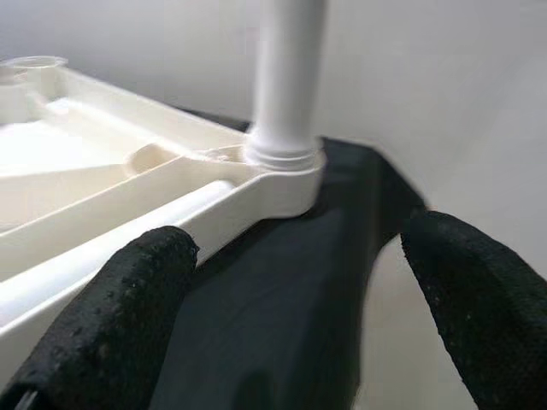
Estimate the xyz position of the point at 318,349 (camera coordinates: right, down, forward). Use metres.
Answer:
(0.020, 0.067, 0.157)

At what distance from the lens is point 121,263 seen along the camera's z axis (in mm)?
72

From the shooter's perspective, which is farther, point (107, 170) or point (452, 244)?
point (107, 170)

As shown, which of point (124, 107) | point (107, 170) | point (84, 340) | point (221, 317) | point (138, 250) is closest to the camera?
point (84, 340)

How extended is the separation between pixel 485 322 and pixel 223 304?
0.12 m

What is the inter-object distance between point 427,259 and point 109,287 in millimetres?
73

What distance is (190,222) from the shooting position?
0.17m

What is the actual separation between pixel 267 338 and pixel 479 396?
0.314 feet

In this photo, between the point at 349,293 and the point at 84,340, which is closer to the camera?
the point at 84,340

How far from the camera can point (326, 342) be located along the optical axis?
0.16m

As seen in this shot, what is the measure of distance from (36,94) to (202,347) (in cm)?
32.4

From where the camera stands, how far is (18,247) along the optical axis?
0.470 feet

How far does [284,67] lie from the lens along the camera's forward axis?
0.19 metres

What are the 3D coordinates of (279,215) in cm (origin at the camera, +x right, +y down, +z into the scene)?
(0.3, 0.8, 22.2)

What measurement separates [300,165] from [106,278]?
15.5 centimetres

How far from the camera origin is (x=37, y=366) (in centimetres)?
5.3

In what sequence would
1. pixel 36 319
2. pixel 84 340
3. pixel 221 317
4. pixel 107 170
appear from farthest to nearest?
pixel 107 170 → pixel 221 317 → pixel 36 319 → pixel 84 340

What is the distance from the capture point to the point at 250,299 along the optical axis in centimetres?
16.8

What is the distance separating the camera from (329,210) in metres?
0.23

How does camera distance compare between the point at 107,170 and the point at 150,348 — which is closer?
the point at 150,348

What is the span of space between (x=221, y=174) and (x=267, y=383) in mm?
119

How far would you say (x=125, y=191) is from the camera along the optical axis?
17.6cm

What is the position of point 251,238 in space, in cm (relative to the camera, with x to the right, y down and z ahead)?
(-1.3, 2.1, 20.2)
